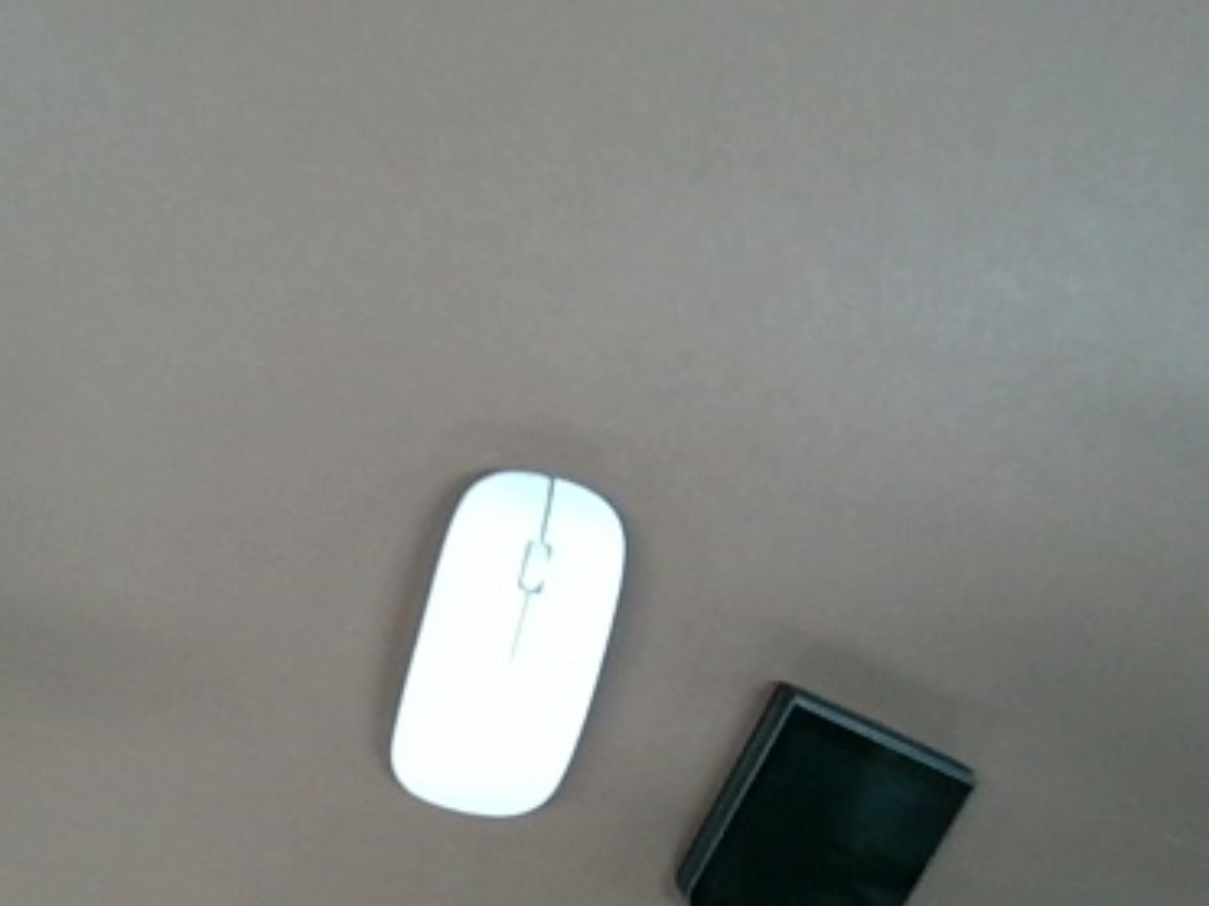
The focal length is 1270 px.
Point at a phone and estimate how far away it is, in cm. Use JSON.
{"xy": [826, 829], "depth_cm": 41.1}
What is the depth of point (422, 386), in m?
0.39
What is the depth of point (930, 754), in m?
0.41
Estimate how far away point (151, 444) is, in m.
0.39
